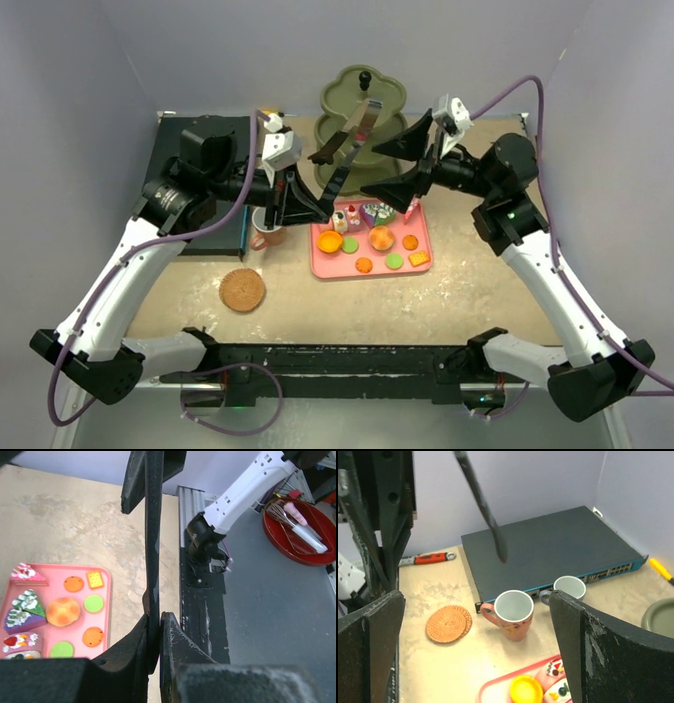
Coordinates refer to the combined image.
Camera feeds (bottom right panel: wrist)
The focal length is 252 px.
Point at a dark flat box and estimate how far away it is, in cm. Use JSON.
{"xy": [554, 544], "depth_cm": 73.5}
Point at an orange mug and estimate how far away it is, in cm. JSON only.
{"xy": [513, 611], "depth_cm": 56.3}
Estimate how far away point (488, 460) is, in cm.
73.7
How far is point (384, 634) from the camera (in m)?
0.12
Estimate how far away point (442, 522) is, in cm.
83.7
